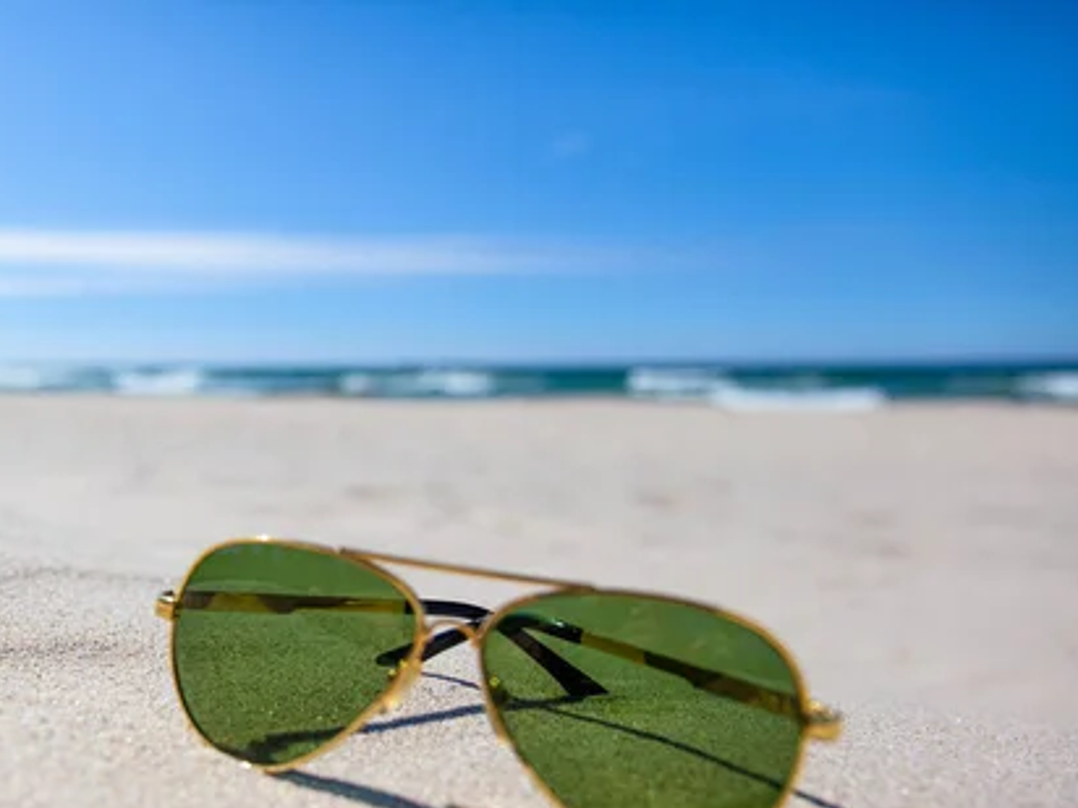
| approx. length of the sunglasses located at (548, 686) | 14 cm. |
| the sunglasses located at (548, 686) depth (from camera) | 30 cm. |
